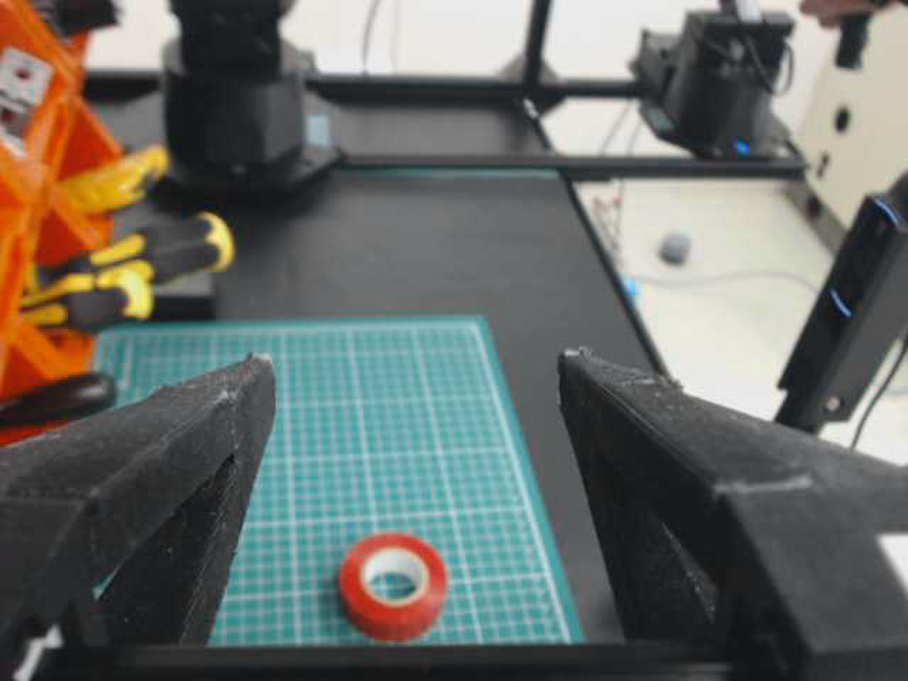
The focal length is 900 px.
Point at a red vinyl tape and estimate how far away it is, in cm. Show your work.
Location: (383, 554)
Edge pixels: (339, 587), (446, 587)
Size in pixels = 446 − 339 = 107 px
True size ≈ 5.9 cm
Depth = focal length × true size ÷ size in pixels = 900 × 5.9 ÷ 107 = 49.6 cm
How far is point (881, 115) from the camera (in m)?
2.003
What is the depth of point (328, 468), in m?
0.582
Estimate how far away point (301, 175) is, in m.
0.798
